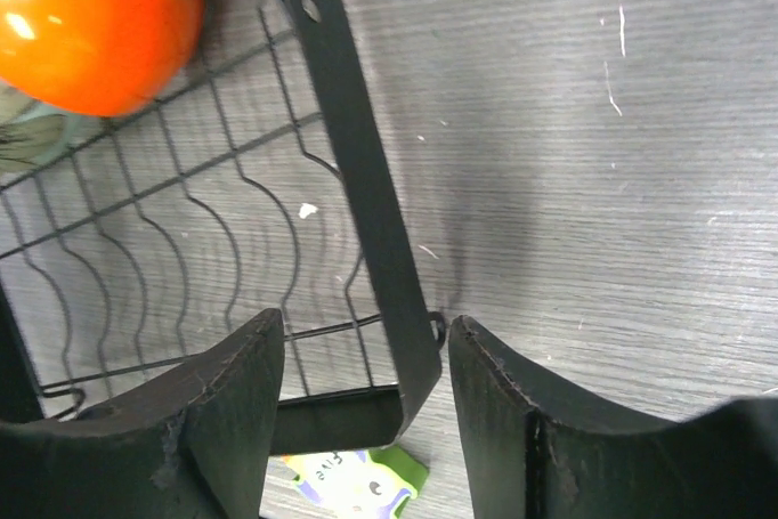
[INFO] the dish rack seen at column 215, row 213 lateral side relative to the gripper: left
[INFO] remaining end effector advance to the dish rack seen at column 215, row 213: 4 in
